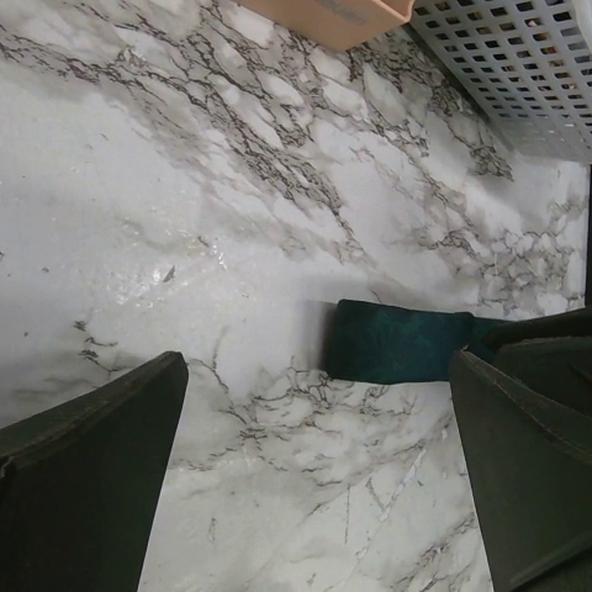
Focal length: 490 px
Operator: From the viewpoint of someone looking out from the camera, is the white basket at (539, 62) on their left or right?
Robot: Right.
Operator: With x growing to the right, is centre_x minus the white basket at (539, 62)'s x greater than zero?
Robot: No.
